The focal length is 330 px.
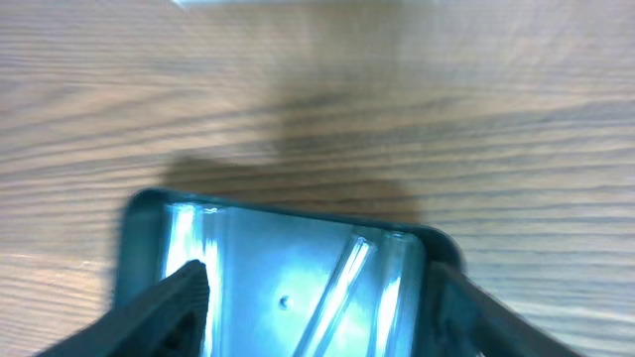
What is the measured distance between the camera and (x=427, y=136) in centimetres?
20.3

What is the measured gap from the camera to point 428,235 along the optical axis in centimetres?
18.9

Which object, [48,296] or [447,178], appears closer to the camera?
[447,178]

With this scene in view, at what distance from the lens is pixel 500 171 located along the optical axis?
0.198 m

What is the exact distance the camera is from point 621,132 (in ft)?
0.627

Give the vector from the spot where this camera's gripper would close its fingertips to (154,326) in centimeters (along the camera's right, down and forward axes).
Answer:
(-3.3, -0.1, -3.4)

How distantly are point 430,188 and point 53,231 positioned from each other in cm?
26.1

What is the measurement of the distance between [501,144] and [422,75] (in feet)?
0.211

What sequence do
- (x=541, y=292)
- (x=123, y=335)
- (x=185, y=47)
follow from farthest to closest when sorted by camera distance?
1. (x=185, y=47)
2. (x=541, y=292)
3. (x=123, y=335)

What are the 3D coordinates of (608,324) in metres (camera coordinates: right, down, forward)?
(0.173, 0.085, 0.191)

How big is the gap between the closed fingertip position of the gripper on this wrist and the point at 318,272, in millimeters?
111

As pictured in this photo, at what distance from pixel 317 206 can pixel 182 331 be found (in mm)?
136

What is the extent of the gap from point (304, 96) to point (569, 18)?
16.7 centimetres

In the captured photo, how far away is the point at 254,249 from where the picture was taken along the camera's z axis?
211 millimetres

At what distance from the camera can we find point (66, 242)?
8.98 inches

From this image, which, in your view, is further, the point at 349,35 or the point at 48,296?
the point at 48,296

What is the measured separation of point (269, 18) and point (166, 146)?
0.362ft

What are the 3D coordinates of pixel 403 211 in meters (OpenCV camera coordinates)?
(0.055, 0.019, 0.204)

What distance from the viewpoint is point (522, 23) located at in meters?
0.197

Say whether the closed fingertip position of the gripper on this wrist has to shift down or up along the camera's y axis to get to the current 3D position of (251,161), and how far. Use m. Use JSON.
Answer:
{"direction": "up", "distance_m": 0.044}

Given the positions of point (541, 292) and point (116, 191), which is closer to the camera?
point (541, 292)

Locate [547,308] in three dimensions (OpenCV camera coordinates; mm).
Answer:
(139, 77, 194)

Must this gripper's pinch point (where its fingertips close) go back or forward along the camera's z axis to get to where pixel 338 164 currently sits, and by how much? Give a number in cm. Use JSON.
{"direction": "forward", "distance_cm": 10.9}

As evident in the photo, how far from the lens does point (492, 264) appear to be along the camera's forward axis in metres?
0.198

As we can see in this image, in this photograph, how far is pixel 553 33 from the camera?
0.196 metres

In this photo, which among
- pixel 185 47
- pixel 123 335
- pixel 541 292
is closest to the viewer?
pixel 123 335

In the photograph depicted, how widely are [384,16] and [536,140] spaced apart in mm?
121
